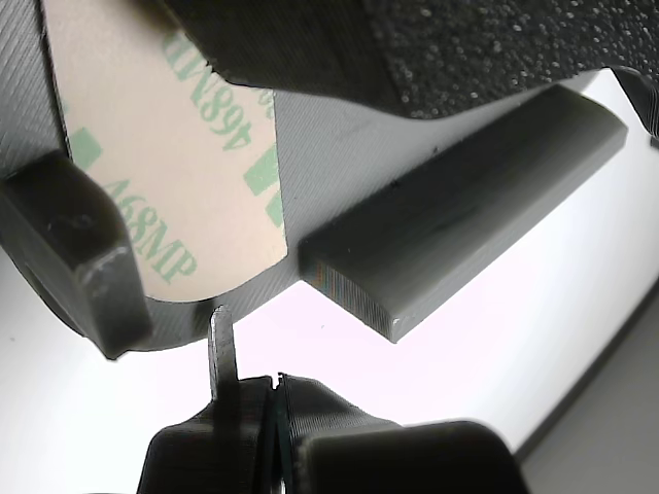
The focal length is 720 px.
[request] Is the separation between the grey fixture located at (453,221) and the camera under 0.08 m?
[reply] No.
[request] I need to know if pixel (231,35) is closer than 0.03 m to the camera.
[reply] No.
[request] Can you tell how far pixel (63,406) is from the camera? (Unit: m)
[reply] Roughly 0.163 m.
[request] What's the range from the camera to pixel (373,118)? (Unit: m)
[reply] Estimated at 0.116 m.
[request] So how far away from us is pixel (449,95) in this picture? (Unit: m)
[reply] 0.064 m, roughly.
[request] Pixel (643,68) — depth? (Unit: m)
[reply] 0.067 m or so.
